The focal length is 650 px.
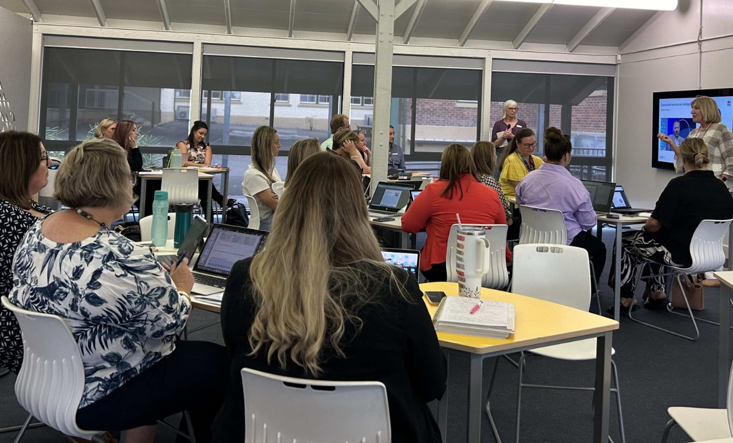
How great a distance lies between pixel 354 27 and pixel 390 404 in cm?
864

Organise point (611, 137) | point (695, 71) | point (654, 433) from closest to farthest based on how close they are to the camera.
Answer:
1. point (654, 433)
2. point (695, 71)
3. point (611, 137)

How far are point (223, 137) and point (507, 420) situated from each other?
25.3ft

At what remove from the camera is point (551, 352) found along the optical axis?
2.60 metres

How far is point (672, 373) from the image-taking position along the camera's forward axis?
365 cm

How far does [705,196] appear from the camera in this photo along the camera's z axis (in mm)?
4387

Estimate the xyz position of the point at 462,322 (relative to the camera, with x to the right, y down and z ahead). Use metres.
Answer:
(0.29, 0.30, 1.95)

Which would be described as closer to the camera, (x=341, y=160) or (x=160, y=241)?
(x=341, y=160)

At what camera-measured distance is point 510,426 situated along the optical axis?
2.90 metres

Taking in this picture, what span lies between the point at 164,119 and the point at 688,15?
291 inches

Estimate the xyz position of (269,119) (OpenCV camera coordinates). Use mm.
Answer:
(-1483, -1562, 9938)

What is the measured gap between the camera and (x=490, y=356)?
1.86 metres

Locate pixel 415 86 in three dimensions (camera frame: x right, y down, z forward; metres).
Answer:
(0.76, -2.09, 10.06)

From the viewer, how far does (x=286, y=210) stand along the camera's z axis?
5.27 ft

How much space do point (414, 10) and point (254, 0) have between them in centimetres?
220

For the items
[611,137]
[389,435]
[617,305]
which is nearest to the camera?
[389,435]

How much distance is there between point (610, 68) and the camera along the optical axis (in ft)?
34.2

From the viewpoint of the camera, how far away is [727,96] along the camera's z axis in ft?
24.6

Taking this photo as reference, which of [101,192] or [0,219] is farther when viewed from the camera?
[0,219]

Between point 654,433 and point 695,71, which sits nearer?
point 654,433

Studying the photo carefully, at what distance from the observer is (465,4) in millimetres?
8992

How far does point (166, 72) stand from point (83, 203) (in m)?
8.05

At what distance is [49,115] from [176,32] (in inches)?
85.3
